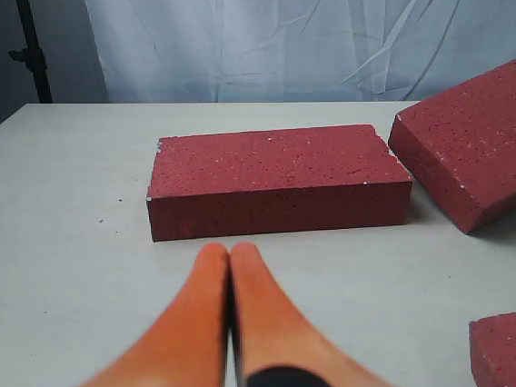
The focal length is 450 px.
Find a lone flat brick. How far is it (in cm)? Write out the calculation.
Position in the image: (275, 181)
Endpoints: (148, 190), (406, 172)
Apparent size = √((406 − 148)² + (190 − 172)²) = 259 px
Real size ≈ 23.4 cm
Depth = focal length × real size / apparent size = 450 × 23.4 / 259 = 40.7 cm
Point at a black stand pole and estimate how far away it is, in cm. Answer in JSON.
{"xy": [30, 35], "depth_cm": 73.3}
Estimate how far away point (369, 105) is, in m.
0.665
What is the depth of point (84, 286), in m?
0.375
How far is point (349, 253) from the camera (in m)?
0.392
